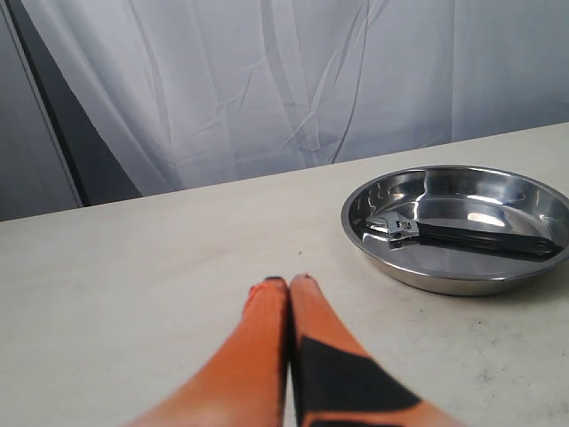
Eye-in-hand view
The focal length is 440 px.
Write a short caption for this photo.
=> Robot gripper facing a tabletop
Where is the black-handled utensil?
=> It is in the shiny metal bowl.
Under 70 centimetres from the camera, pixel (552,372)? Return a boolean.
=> True
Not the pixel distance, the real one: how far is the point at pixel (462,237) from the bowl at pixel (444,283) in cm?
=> 11 centimetres
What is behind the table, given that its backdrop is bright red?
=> The backdrop isn't bright red; it is a pale, whitish-grey sheet.
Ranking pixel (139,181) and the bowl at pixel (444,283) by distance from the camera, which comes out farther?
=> Pixel (139,181)
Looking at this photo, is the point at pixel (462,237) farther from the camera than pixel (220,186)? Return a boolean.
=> False
